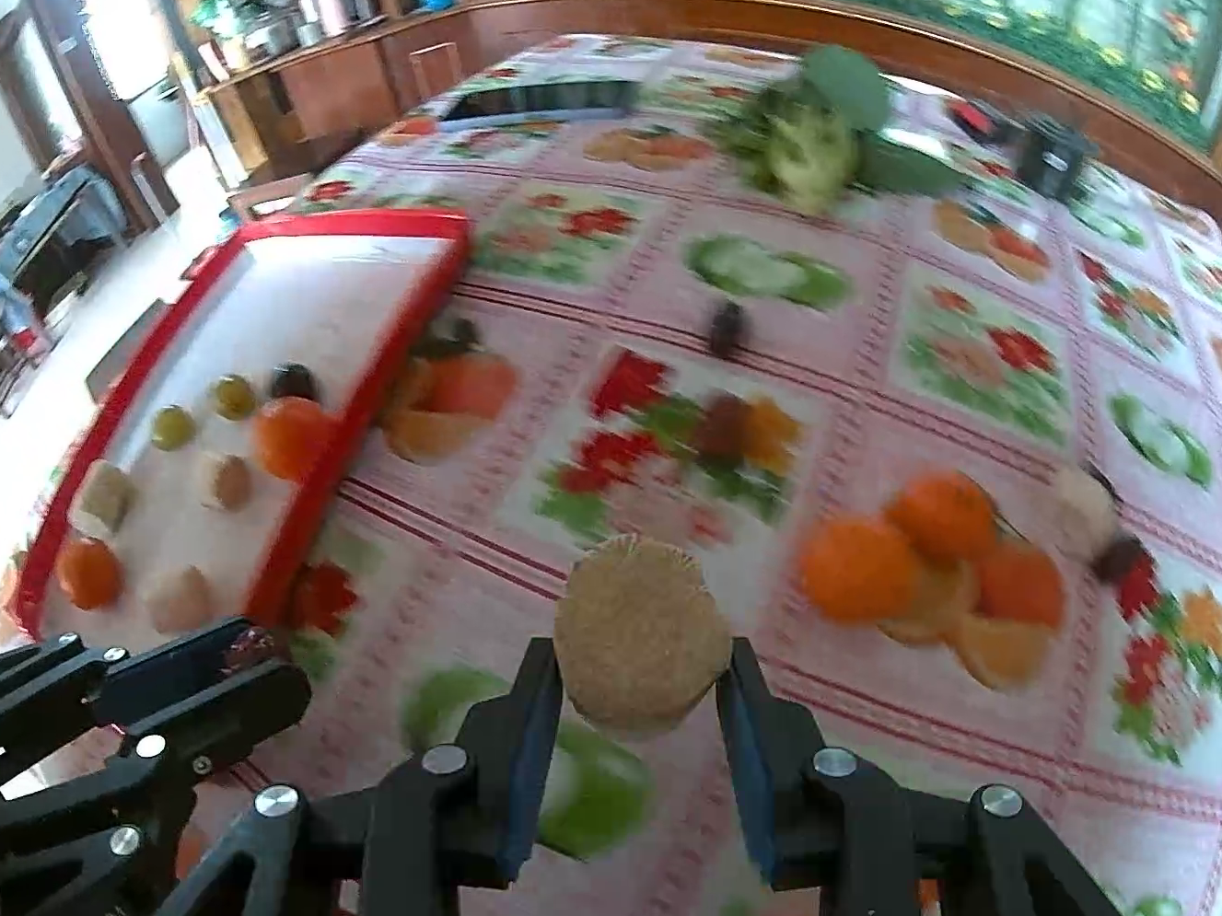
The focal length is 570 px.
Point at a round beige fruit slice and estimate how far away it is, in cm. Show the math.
Location: (640, 631)
Edges: (591, 549), (679, 722)
Span in the image = sqrt((679 - 591)^2 + (722 - 549)^2) = 194 px
Real span ≈ 3.7 cm
Depth = focal length * real span / span in the image = 570 * 3.7 / 194 = 10.9 cm
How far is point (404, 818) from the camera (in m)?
0.064
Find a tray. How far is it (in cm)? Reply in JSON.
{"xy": [403, 341], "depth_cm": 23.3}
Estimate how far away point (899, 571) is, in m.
0.161
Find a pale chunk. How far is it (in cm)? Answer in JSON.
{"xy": [1085, 502], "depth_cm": 16.5}
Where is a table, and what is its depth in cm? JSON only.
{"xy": [965, 350], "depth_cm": 23.3}
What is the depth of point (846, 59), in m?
0.291
